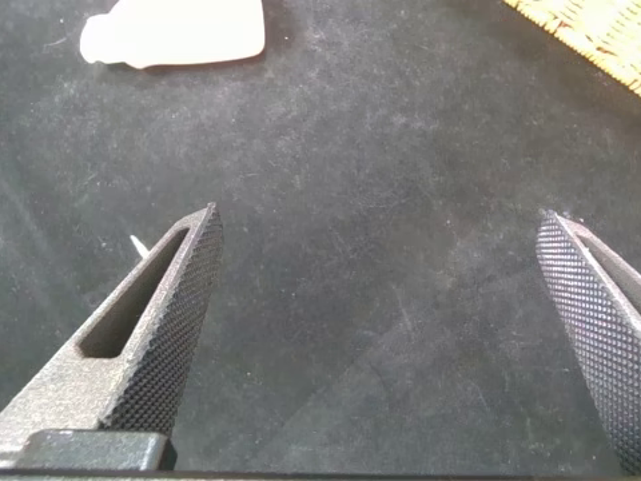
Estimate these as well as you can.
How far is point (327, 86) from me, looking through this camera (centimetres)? 27.8 centimetres.
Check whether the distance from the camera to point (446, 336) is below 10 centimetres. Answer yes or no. No.
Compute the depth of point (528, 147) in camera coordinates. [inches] Roughly 9.8 inches.
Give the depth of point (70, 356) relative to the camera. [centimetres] Roughly 8.3 centimetres from the viewpoint.
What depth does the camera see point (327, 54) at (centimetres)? It's 28.5 centimetres away.
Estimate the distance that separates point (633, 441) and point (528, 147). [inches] roughly 7.9 inches
